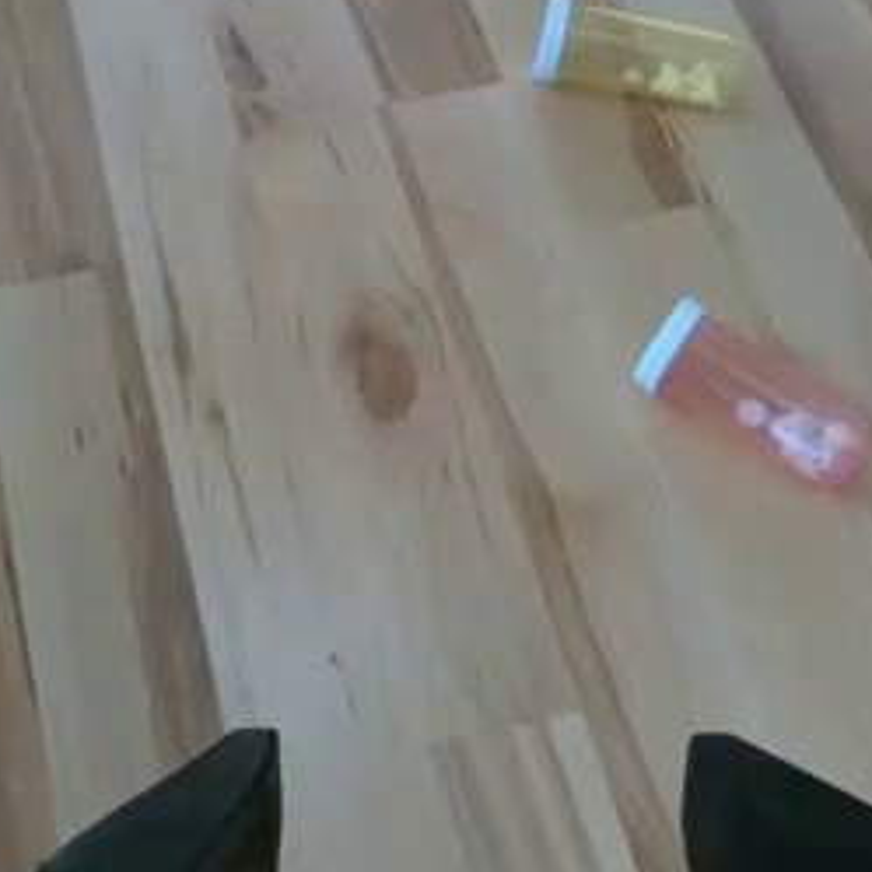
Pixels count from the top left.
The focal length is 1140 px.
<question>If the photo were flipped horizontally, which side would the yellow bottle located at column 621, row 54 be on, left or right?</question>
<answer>left</answer>
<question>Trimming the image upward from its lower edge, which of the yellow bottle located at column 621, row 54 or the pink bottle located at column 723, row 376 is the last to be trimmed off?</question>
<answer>the yellow bottle</answer>
